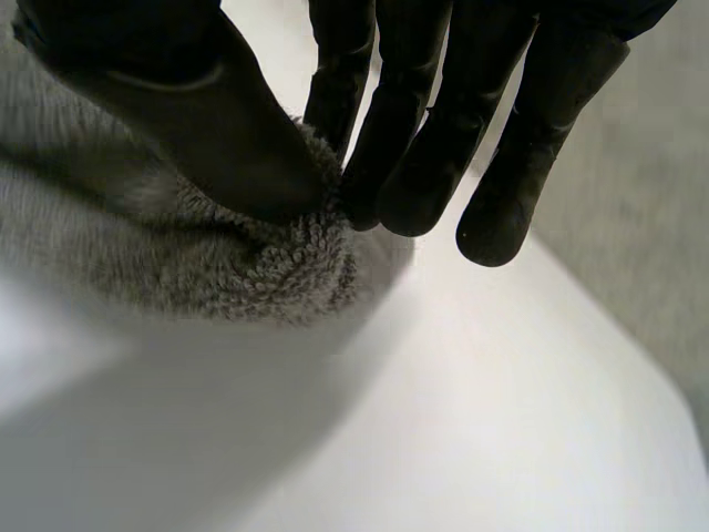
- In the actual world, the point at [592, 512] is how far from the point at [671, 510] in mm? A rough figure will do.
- approximately 131 mm
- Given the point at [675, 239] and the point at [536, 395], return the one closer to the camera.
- the point at [536, 395]
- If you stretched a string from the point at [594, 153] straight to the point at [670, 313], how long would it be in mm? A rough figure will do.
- approximately 231 mm
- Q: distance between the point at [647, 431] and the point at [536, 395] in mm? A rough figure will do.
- approximately 184 mm
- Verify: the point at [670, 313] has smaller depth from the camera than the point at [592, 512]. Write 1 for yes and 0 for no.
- 0
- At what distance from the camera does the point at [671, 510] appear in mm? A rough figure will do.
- approximately 346 mm
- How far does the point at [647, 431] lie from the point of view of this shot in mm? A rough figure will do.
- approximately 417 mm
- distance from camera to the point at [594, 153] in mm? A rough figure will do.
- approximately 560 mm
